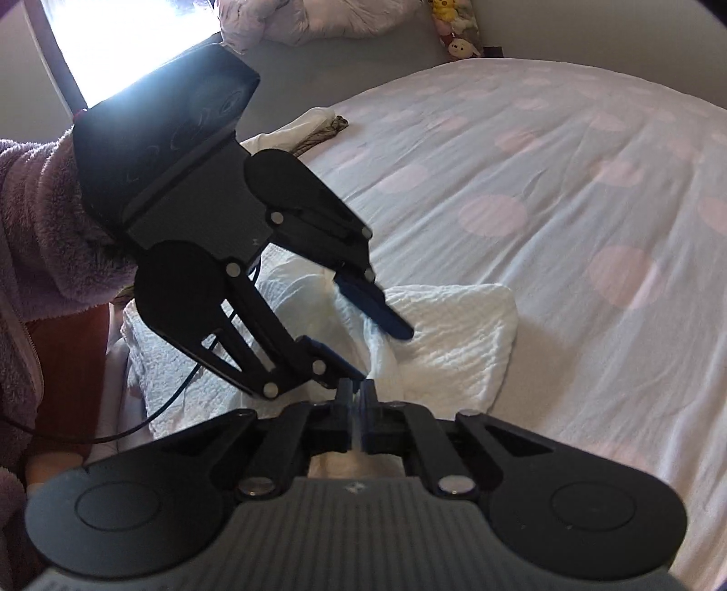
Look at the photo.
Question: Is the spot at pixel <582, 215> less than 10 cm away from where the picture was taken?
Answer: no

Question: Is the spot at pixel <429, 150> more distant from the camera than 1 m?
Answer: no

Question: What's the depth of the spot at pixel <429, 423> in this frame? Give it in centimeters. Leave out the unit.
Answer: 8.6

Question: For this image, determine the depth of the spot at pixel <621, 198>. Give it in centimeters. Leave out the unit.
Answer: 27.1

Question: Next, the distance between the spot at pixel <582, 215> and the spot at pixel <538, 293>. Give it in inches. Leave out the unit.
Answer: 4.7

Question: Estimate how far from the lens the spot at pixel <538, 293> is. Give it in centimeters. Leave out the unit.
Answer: 24.1

